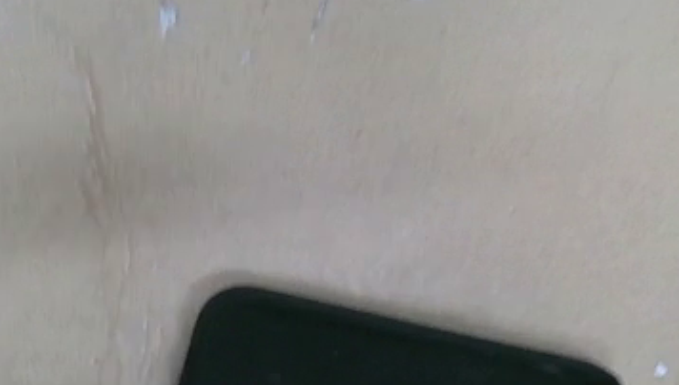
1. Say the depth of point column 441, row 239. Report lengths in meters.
0.254 meters.
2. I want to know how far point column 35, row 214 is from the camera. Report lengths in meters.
0.210 meters.
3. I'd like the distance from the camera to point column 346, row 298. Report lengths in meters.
0.246 meters.
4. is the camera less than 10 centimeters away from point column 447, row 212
No.
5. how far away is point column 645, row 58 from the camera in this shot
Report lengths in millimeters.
269 millimeters.
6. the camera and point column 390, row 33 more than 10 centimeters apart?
Yes.
